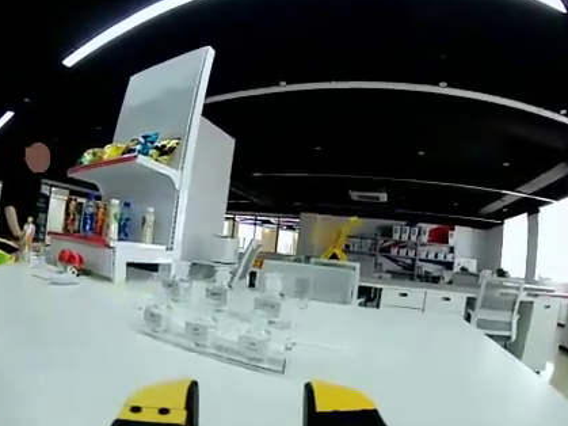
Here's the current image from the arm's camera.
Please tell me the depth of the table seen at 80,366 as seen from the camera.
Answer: Maybe 29.1 cm.
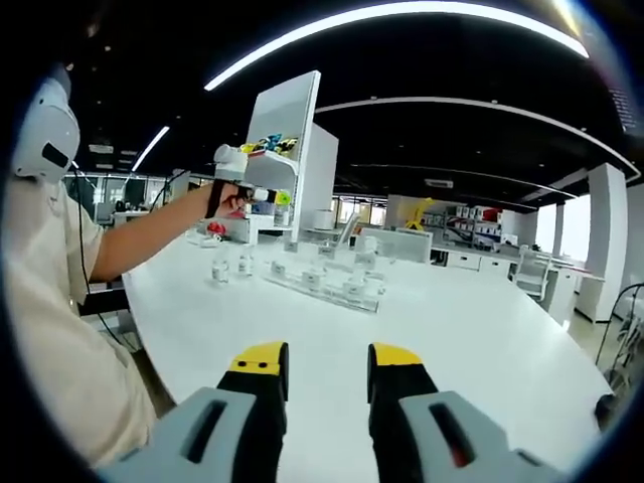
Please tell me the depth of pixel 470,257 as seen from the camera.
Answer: Maybe 204.9 cm.
